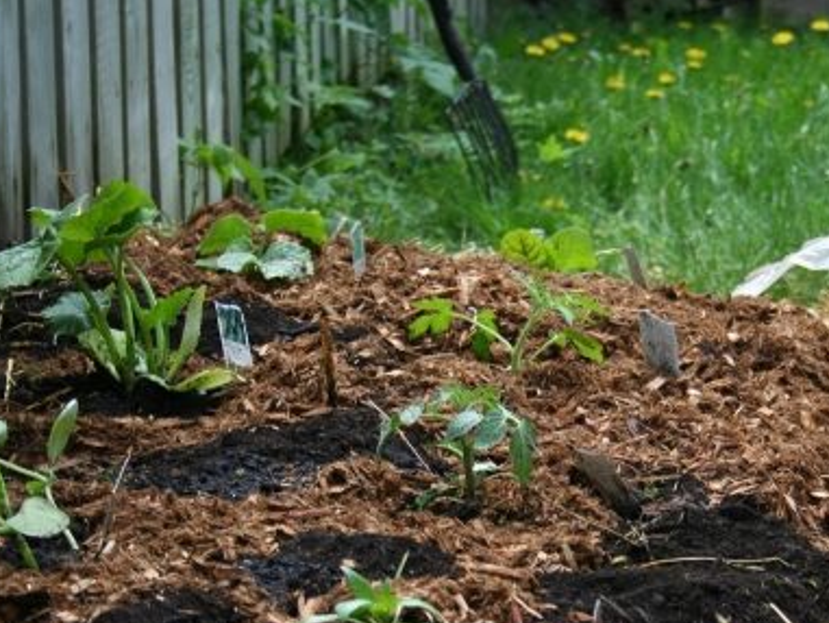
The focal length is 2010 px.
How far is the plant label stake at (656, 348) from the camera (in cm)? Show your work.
Edges: (656, 313), (663, 376)
Physical span: about 11.3 cm
Span in pixels = sqrt((663 - 656)^2 + (376 - 313)^2) = 63 px
Distance from the camera = focal length * physical span / span in pixels = 2010 * 11.3 / 63 = 360.5 cm
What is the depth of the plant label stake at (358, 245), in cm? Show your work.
Edges: (356, 220), (359, 277)
Physical span: about 10.9 cm
Span in pixels = sqrt((359 - 356)^2 + (277 - 220)^2) = 57 px
Distance from the camera = focal length * physical span / span in pixels = 2010 * 10.9 / 57 = 384.4 cm
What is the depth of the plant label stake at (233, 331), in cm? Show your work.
Edges: (227, 302), (239, 369)
Physical span: about 11.4 cm
Span in pixels = sqrt((239 - 227)^2 + (369 - 302)^2) = 68 px
Distance from the camera = focal length * physical span / span in pixels = 2010 * 11.4 / 68 = 337.0 cm
